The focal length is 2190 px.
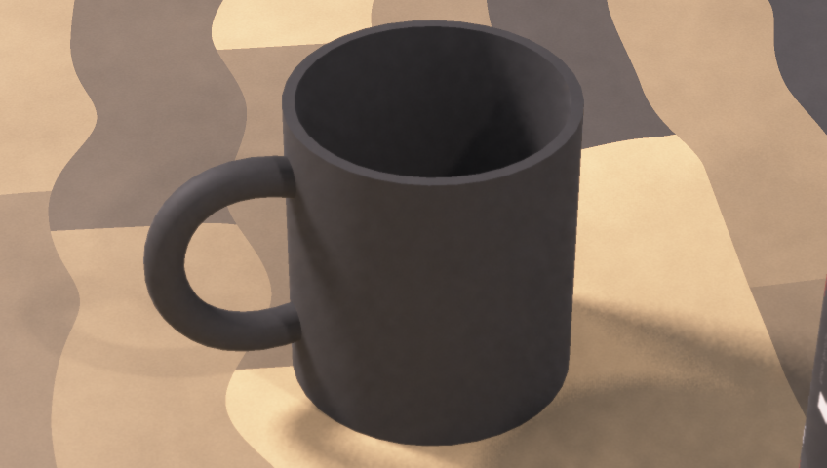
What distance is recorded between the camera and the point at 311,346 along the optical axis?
0.541m

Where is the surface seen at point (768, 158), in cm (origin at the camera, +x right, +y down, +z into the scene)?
(10.4, -2.2, 64.0)

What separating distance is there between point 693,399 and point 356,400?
0.087 meters

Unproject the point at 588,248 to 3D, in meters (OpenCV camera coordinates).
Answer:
(0.048, 0.004, 0.604)

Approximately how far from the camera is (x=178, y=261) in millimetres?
520

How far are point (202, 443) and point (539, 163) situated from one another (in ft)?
0.370

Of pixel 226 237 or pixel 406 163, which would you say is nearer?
pixel 406 163

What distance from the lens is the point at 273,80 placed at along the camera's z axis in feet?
2.208

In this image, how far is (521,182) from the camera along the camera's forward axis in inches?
19.65

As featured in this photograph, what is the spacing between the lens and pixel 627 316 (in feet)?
1.904

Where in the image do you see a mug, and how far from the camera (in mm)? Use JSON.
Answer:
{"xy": [408, 257], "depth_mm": 505}

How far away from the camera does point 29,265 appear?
23.53 inches

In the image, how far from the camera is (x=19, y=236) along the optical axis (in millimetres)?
608

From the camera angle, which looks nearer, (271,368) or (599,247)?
(271,368)

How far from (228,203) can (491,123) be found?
0.081m

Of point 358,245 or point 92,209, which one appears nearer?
point 358,245

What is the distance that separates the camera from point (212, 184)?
511mm

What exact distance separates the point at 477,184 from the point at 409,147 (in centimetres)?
7.7
